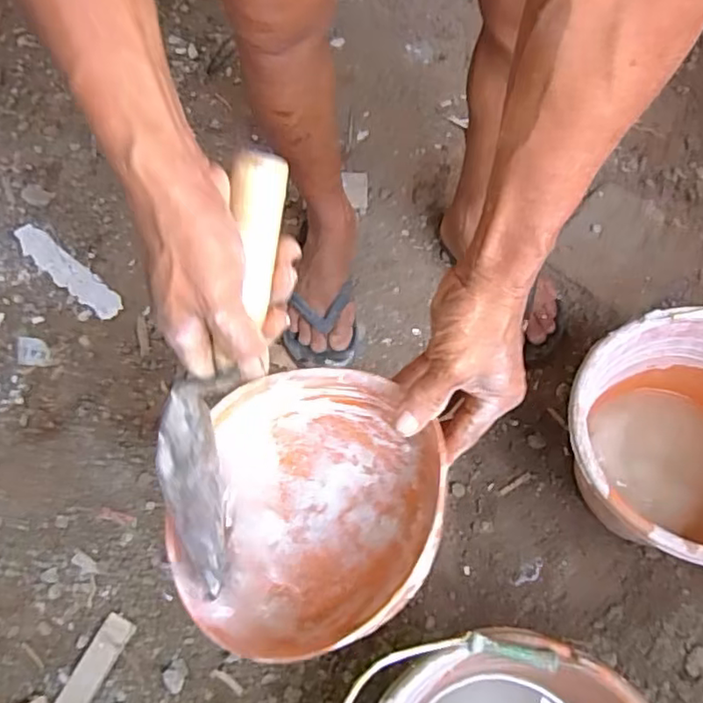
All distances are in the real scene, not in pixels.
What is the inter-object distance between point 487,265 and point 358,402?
0.517 feet

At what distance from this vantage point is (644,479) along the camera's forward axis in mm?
750

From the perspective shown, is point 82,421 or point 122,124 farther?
point 82,421

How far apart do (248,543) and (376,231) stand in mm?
631

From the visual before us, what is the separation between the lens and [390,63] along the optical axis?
3.781 ft

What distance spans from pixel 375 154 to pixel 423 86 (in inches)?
7.32

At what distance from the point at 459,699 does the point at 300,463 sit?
35.4cm

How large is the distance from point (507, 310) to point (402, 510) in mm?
165

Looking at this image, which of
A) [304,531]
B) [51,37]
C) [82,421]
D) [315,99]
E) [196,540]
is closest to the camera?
[51,37]

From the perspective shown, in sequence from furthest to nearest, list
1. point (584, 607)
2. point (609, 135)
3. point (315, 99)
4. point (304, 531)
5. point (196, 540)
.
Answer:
point (584, 607) → point (315, 99) → point (304, 531) → point (196, 540) → point (609, 135)

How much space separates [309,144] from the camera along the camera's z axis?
2.314ft

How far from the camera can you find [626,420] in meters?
0.769

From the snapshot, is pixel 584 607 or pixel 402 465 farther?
pixel 584 607

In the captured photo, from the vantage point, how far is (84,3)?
29.5 centimetres

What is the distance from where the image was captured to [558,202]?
1.195 feet

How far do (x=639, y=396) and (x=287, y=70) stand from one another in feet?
1.896

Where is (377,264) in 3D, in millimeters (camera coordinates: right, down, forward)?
(40, -134, 946)

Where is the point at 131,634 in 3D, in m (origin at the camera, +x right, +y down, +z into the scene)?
(-0.269, 0.345, 0.749)

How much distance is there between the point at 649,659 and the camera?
714 mm

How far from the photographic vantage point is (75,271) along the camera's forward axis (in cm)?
95.6

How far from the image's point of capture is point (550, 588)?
755mm

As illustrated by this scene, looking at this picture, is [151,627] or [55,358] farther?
[55,358]

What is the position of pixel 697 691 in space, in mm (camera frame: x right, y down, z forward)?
(391, 384, 694)
